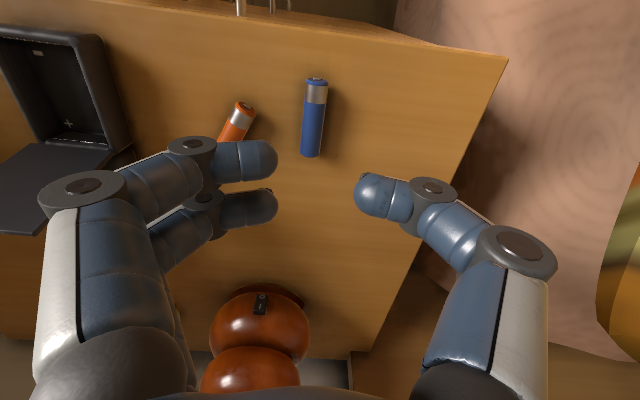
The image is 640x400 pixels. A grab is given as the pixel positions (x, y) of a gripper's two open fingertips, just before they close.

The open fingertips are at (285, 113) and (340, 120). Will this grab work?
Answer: Yes

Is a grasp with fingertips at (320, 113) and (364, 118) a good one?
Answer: No

